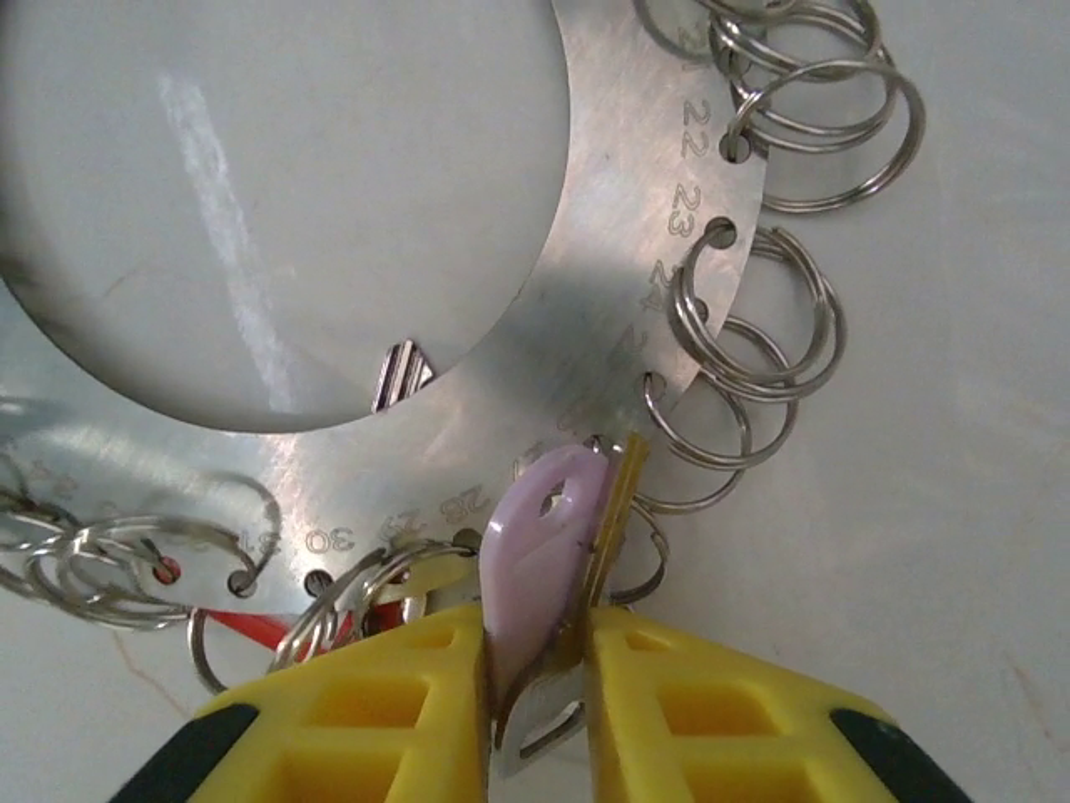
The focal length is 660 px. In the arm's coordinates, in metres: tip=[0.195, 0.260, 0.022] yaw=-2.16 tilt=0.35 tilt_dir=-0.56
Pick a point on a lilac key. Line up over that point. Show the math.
Lilac key: pixel (532, 552)
Where the gripper would land: (541, 636)
Gap right in the image ≈ -0.002 m
Gap up in the image ≈ 0.016 m
Image right, in the arm's axes = (cos(yaw), sin(yaw)) = (cos(-2.16), sin(-2.16)) = (-0.556, -0.831)
Image up, in the arm's axes = (-sin(yaw), cos(yaw)) = (0.831, -0.556)
Move = gap right · image right + gap up · image up = -0.002 · (-0.556, -0.831) + 0.016 · (0.831, -0.556) = (0.014, -0.007) m
Target = tip + move = (0.195, 0.260) + (0.014, -0.007) = (0.209, 0.253) m
Distance to move = √(0.014² + (-0.007)²) = 0.016 m
Lined up before moving (within 0.02 m)? 0.016 < 0.02, so yes
